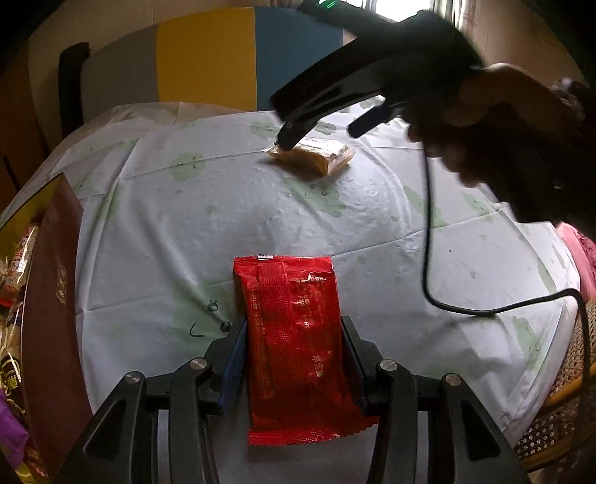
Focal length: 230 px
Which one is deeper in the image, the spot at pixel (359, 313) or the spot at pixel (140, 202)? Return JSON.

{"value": "spot at pixel (140, 202)"}

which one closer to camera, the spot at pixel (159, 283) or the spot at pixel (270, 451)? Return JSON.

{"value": "spot at pixel (270, 451)"}

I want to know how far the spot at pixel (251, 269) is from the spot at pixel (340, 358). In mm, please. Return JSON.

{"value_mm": 70}

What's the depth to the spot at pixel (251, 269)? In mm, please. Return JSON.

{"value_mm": 133}

